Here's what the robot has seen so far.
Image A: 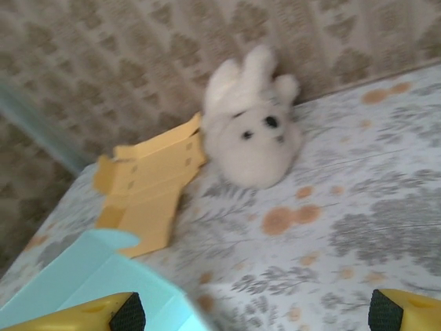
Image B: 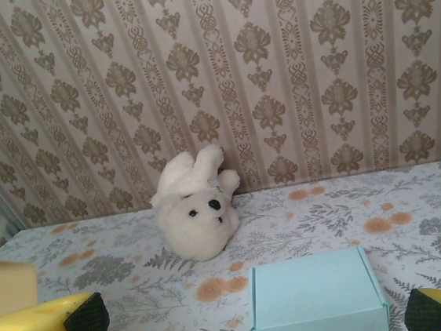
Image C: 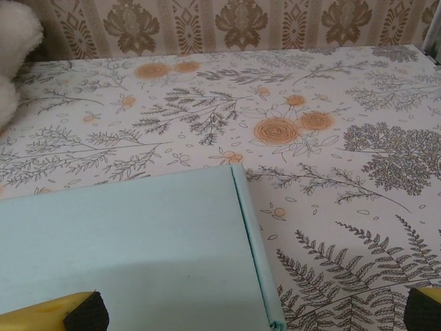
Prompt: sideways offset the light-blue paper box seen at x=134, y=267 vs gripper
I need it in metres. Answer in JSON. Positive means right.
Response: {"right_m": -0.055}

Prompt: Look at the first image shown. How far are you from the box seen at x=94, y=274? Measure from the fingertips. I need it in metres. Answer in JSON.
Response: {"estimate_m": 0.227}

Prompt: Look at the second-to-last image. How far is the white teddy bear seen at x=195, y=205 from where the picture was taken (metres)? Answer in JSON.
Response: {"estimate_m": 0.505}

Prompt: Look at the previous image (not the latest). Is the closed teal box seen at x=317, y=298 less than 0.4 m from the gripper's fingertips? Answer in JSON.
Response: {"estimate": true}

